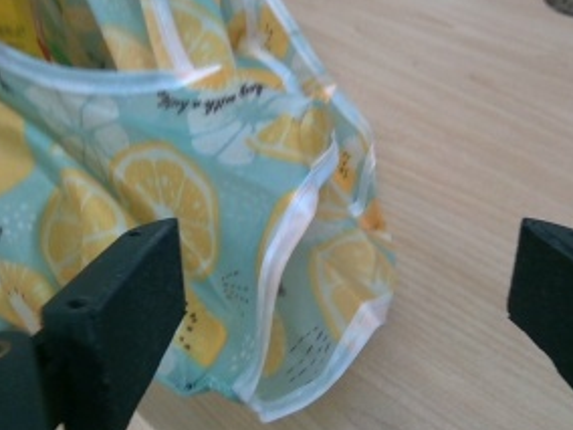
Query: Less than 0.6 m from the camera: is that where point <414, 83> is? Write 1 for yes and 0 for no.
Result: 1
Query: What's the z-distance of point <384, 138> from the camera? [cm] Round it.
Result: 24 cm
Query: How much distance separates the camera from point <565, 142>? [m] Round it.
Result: 0.24 m
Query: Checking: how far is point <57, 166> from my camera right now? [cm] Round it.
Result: 16 cm
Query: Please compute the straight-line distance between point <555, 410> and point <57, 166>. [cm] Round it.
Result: 20 cm
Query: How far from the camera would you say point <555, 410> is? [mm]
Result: 152 mm
